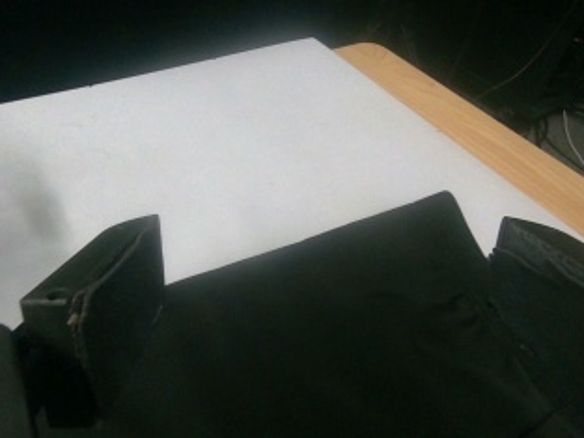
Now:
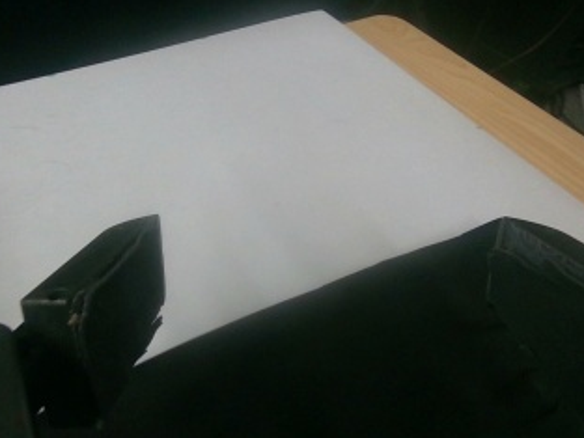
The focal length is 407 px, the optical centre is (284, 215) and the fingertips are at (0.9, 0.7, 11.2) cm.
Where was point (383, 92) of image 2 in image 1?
[361, 103]
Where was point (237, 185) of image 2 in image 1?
[242, 171]
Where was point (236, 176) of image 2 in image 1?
[241, 164]
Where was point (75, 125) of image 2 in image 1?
[111, 124]
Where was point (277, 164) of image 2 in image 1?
[273, 156]
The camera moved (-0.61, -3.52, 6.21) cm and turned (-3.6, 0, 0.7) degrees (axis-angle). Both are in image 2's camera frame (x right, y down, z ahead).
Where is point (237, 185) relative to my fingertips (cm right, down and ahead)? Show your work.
In image 1: (242, 171)
Lens distortion: small
Corrected for the turn = (242, 171) rotated by (3.6, 0, -0.7) degrees = (241, 145)
Shift in y = 145 - 185 = -40 px
Pixels from centre = 145 - 215 = -70 px
Depth = (focal length · move down - pixels from centre · move ahead) / shift = (407 · (-3.52) - (-70) · 6.21) / (-40) = (-1432.64 - (-434.7)) / (-40) = -997.94 / (-40) = 24.9 cm
Right of the camera = (x - centre x) · depth / focal length = (237 - 284) · 24.9 / 407 = -2.9 cm
Down from the camera = (y - centre y) · depth / focal length = (185 - 215) · 24.9 / 407 = -1.8 cm
Offset = (right, down, depth) - fingertips = (-2.9, -1.8, 24.9) - (0.9, 0.7, 11.2) = (-3.8, -2.5, 13.7) cm
Between the fingers? no
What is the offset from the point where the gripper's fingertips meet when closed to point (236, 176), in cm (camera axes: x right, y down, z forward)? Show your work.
In image 1: (241, 164)
Lens distortion: small
Corrected for the turn = (241, 164) rotated by (3.6, 0, -0.7) degrees = (240, 138)
Shift in y = 138 - 176 = -38 px
Pixels from centre = 138 - 215 = -77 px
Depth = (focal length · move down - pixels from centre · move ahead) / shift = (407 · (-3.52) - (-77) · 6.21) / (-38) = (-1432.64 - (-478.17)) / (-38) = -954.47 / (-38) = 25.1 cm
Right of the camera = (x - centre x) · depth / focal length = (236 - 284) · 25.1 / 407 = -3.0 cm
Down from the camera = (y - centre y) · depth / focal length = (176 - 215) · 25.1 / 407 = -2.4 cm
Offset = (right, down, depth) - fingertips = (-3.0, -2.4, 25.1) - (0.9, 0.7, 11.2) = (-3.9, -3.1, 13.9) cm
Between the fingers? no
